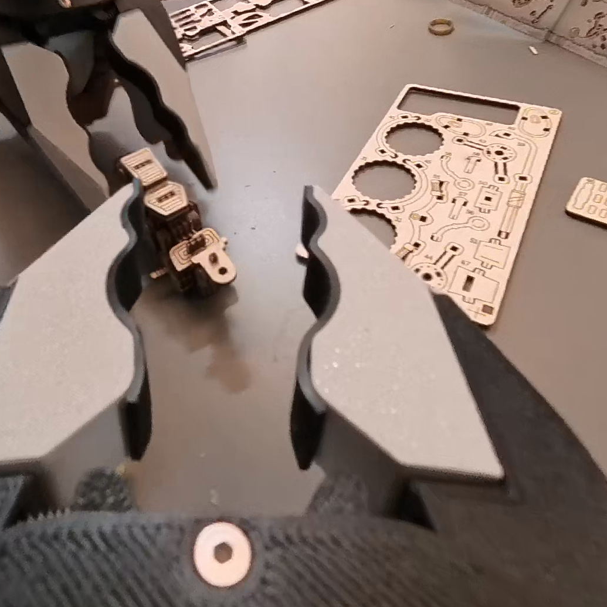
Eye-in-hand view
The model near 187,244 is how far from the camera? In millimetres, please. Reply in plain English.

The model near 187,244 appears at a camera distance of 204 millimeters.

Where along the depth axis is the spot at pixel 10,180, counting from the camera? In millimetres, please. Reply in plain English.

From the lens, the spot at pixel 10,180 is about 278 millimeters away.

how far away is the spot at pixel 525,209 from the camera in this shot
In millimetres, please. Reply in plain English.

Relative to the camera, the spot at pixel 525,209 sits at a depth of 248 millimeters.

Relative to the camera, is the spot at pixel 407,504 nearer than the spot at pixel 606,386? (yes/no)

Yes.

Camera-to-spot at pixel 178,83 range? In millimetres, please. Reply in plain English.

Measured from the camera, the spot at pixel 178,83 is 222 millimeters away.

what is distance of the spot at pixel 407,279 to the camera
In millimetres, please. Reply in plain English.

The camera sees the spot at pixel 407,279 at a depth of 100 millimeters.

